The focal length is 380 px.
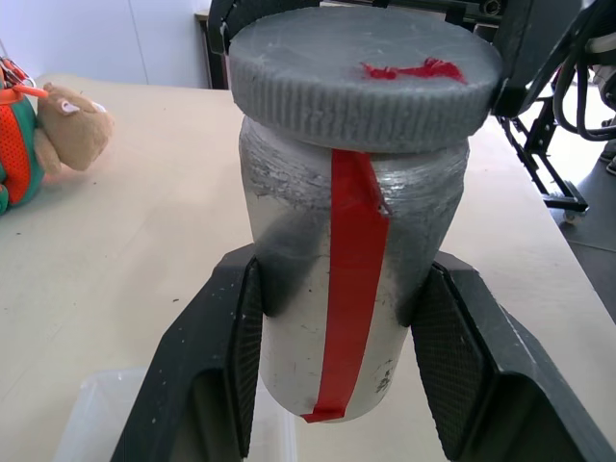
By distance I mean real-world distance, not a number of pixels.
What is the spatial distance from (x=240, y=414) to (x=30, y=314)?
0.970 ft

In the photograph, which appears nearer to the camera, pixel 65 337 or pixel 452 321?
pixel 452 321

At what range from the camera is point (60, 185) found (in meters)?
0.423

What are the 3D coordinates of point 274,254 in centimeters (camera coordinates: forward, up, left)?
(7.7, -0.5, 0.7)

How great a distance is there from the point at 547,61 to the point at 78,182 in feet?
1.570

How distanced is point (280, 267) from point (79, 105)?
40.2 cm

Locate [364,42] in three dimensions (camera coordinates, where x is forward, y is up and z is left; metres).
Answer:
(0.068, 0.034, -0.010)

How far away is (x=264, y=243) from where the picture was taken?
0.078 meters

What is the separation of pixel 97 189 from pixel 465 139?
444 mm

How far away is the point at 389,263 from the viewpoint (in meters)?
0.070

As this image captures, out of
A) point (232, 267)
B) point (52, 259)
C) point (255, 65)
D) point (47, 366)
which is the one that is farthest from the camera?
point (52, 259)

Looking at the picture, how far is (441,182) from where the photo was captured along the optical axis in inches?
2.56

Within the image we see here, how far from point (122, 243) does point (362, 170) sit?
0.340 metres

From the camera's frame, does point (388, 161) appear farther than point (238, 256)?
No

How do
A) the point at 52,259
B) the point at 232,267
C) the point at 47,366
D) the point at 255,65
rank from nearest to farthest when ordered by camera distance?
the point at 255,65
the point at 232,267
the point at 47,366
the point at 52,259

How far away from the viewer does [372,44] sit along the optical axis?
0.221ft

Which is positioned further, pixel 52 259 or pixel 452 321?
pixel 52 259

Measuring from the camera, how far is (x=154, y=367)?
6.2cm

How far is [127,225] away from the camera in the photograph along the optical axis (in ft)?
1.213

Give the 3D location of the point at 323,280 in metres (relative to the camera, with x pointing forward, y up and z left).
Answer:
(0.073, -0.010, -0.003)

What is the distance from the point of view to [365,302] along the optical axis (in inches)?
3.00

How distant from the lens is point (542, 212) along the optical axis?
0.397 meters

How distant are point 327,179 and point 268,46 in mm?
25
